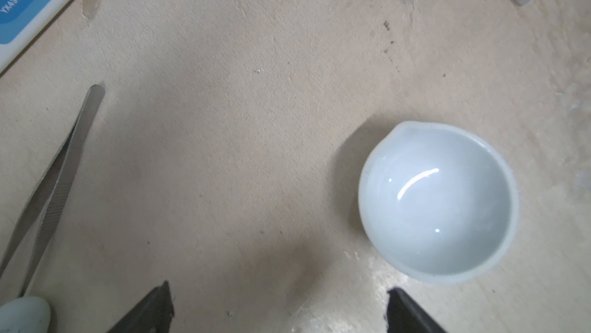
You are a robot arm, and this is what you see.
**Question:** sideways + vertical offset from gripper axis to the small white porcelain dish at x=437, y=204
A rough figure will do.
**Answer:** 8 centimeters right; 1 centimeter up

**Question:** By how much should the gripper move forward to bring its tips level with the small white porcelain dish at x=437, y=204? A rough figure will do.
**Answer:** roughly 4 centimeters

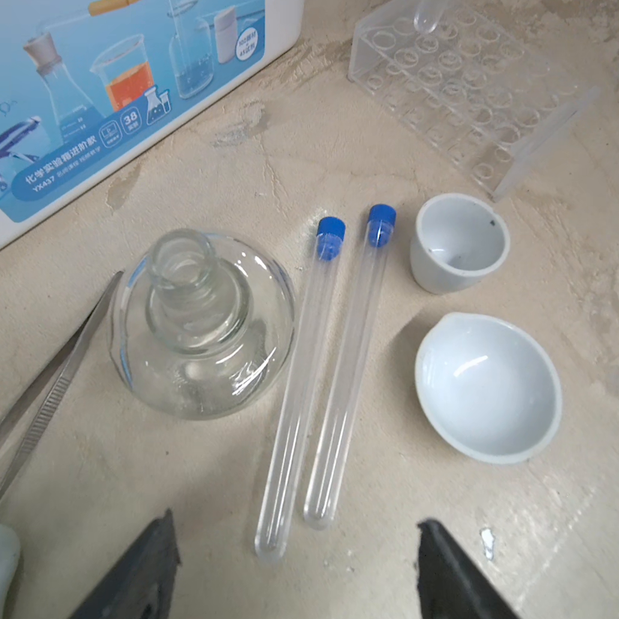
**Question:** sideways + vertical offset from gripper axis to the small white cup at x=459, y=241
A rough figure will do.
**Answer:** 9 centimeters right; 2 centimeters up

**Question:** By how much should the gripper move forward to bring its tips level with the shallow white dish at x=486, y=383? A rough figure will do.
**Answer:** roughly 10 centimeters

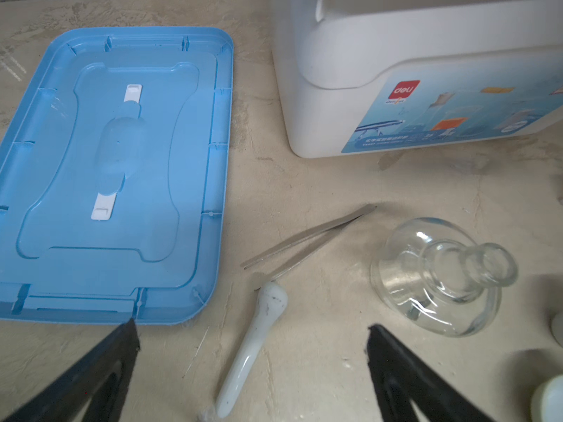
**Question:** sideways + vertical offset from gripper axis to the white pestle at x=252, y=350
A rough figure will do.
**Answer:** 0 centimeters right; 9 centimeters down

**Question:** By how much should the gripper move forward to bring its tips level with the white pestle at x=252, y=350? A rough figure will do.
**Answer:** roughly 6 centimeters

